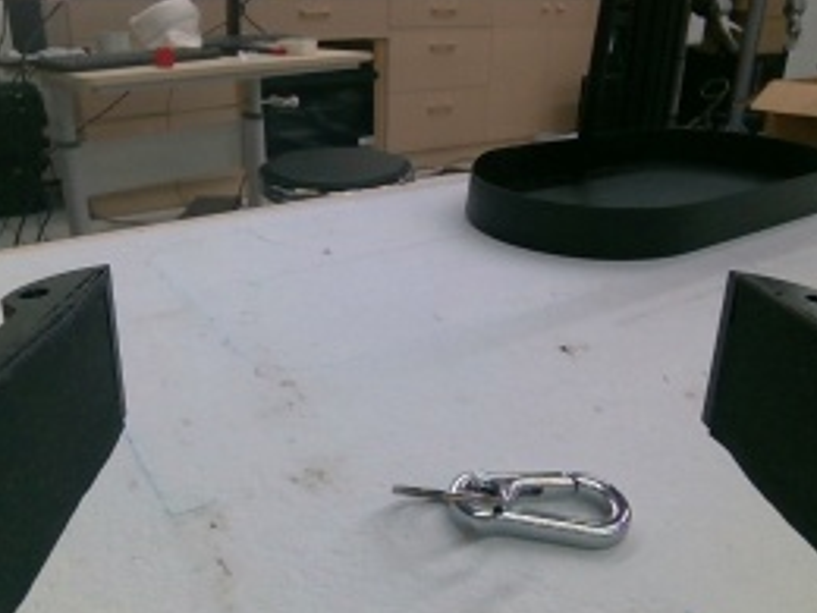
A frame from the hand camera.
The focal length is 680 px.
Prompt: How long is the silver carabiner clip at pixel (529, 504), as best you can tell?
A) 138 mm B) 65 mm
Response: B

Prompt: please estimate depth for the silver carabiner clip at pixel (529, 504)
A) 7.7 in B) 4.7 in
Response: A

